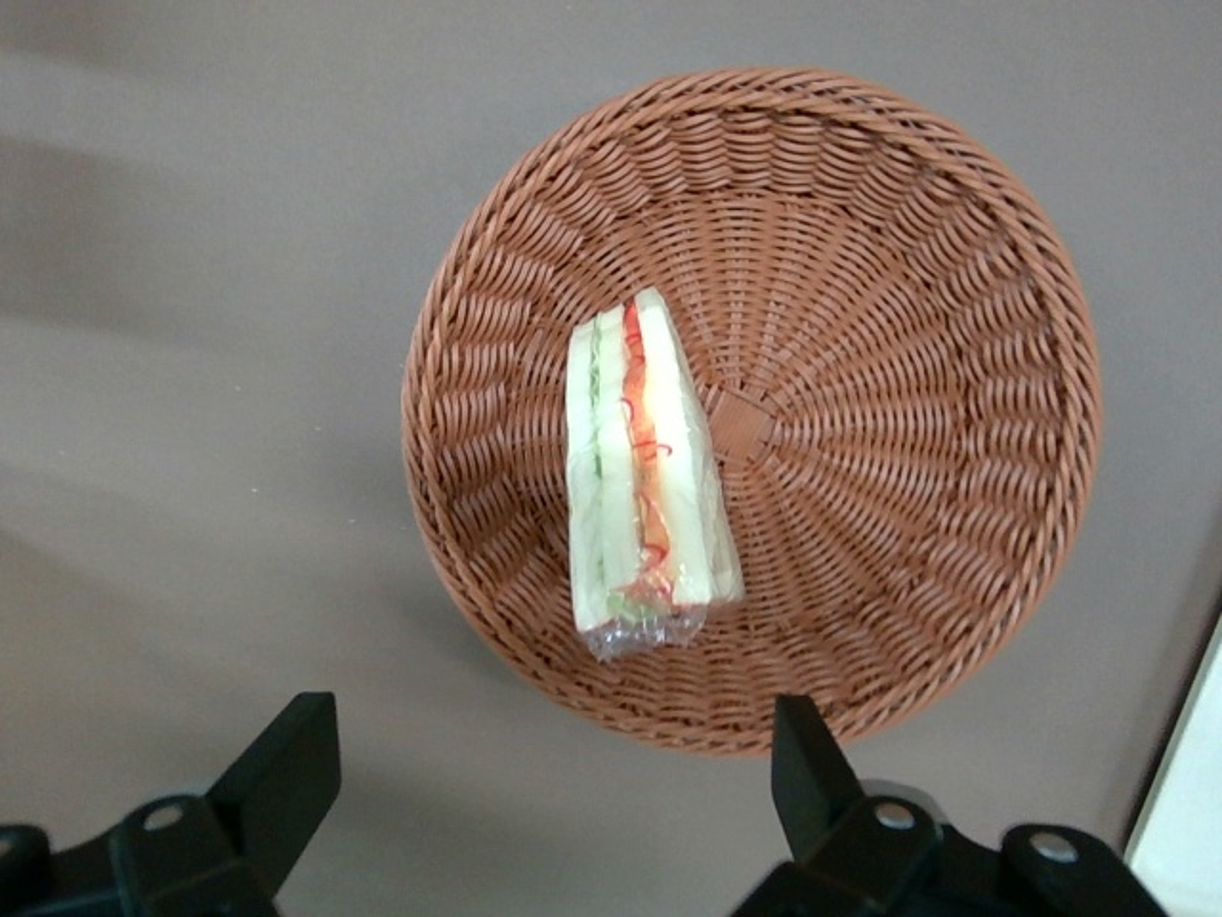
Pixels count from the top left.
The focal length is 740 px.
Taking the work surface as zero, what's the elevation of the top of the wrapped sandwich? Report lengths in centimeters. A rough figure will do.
13 cm
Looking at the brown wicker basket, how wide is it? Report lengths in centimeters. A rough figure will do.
29 cm
